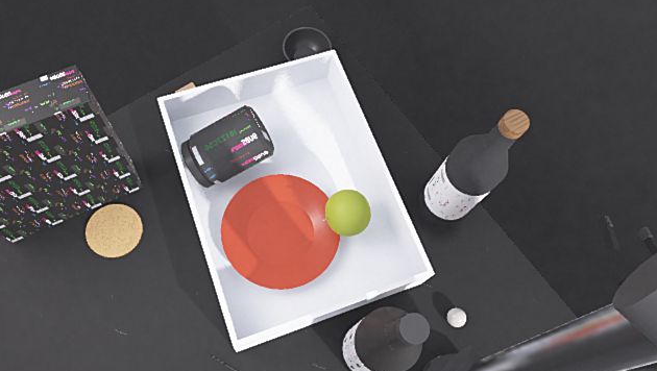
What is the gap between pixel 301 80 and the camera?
3.153ft

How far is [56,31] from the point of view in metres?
1.960

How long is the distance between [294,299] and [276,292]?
0.029 metres

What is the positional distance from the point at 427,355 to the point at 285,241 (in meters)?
0.274

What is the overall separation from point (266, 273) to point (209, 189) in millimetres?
169

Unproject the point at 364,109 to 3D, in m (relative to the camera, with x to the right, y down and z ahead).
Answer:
(0.063, -0.133, 0.972)

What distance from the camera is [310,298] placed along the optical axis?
842mm

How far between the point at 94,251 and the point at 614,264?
72.4cm

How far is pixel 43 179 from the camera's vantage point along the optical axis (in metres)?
0.715

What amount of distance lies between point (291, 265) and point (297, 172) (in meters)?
0.157

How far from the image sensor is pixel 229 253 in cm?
83.6

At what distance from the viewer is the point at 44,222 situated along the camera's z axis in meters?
0.821

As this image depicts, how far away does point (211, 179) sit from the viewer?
83.0 centimetres

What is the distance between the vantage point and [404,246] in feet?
2.857

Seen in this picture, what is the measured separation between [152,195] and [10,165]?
9.87 inches

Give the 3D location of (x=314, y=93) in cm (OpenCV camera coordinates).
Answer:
(-2.5, -16.2, 97.0)

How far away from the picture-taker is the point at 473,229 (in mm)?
912

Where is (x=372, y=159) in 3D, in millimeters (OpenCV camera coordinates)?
(70, -41, 885)
